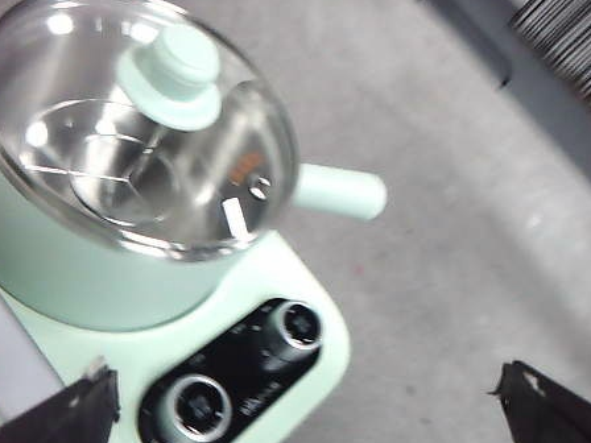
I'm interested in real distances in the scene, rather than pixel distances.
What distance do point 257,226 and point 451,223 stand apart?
376 mm

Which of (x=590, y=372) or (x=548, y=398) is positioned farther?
(x=590, y=372)

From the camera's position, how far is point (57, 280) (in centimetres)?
27.7

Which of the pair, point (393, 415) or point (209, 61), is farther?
point (393, 415)

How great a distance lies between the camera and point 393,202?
23.42 inches

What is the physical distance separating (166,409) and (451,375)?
292 millimetres

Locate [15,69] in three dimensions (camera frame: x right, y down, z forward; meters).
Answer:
(-0.129, -0.070, 0.284)

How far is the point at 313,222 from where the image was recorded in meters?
0.524

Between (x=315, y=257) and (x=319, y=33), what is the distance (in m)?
0.309

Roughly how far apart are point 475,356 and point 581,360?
0.499 feet

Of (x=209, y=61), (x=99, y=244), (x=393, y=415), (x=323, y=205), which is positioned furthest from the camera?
(x=393, y=415)

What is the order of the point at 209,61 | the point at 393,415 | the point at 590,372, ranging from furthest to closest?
1. the point at 590,372
2. the point at 393,415
3. the point at 209,61

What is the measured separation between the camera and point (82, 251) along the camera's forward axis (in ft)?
0.840

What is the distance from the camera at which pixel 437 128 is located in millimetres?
711

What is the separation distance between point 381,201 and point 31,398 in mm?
246

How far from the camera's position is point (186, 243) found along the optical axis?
0.265 meters

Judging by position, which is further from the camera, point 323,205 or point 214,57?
point 323,205

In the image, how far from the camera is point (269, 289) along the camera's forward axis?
38.4 centimetres

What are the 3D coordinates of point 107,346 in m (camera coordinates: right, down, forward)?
(-0.097, 0.065, 0.312)

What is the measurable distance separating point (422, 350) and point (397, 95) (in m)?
0.326

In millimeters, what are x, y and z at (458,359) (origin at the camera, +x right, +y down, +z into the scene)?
(143, 121, 519)

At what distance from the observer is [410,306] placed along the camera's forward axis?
527 mm

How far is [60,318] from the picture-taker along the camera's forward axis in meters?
0.303
